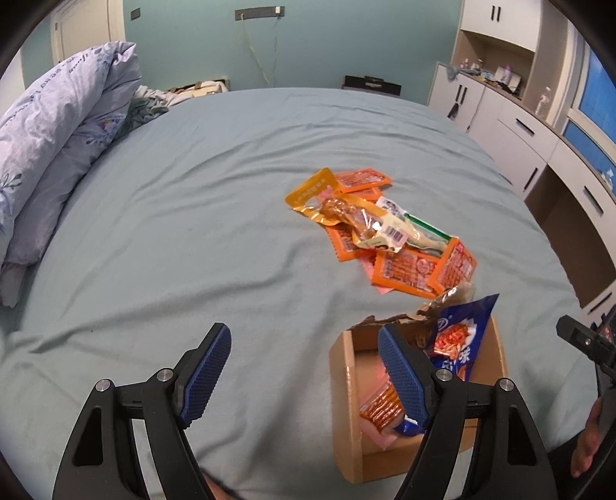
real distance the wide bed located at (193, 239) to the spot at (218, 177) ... 15 cm
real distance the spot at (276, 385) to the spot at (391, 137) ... 60 cm
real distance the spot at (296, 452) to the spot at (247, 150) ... 51 cm
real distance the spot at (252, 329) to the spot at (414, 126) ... 73 cm
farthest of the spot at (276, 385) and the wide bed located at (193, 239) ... The wide bed located at (193, 239)
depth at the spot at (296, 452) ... 17 cm
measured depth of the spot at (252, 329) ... 24 cm
